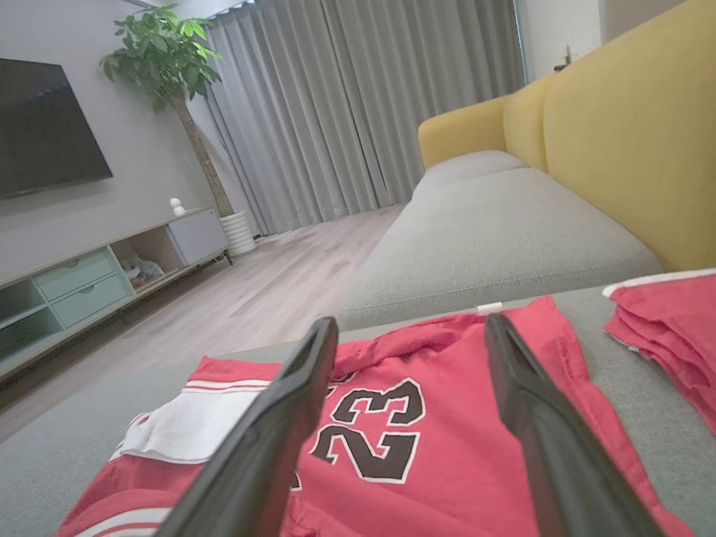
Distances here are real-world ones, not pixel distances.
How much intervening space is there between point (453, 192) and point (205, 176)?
9.585 ft

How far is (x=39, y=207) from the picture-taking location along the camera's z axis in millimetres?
2323

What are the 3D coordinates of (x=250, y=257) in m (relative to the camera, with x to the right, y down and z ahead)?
(-0.886, -0.081, 3.222)

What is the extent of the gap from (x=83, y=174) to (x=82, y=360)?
1203mm

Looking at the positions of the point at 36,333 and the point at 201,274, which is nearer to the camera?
the point at 36,333

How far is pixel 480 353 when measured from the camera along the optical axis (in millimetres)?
290

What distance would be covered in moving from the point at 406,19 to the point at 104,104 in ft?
7.854

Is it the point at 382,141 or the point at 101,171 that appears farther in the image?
the point at 382,141

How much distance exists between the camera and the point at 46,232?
232.2cm

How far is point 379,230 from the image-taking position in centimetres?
274.3

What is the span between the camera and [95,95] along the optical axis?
2.800 meters

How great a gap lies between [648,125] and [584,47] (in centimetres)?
138.3

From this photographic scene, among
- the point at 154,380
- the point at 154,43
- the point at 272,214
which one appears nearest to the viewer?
the point at 154,380

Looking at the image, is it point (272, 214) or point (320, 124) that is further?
point (272, 214)

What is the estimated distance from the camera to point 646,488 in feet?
0.541

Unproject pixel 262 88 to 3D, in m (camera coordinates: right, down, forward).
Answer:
(-0.872, -1.672, 3.697)

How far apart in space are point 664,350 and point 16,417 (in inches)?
85.09

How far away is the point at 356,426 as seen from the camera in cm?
27.6

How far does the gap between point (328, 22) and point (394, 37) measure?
1.921 feet

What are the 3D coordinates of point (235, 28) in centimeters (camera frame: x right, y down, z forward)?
(-108.6, -214.4, 359.0)

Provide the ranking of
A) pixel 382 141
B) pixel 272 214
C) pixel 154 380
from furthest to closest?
pixel 272 214 > pixel 382 141 > pixel 154 380

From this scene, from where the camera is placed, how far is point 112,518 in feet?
0.810

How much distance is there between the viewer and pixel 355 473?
23.3 centimetres
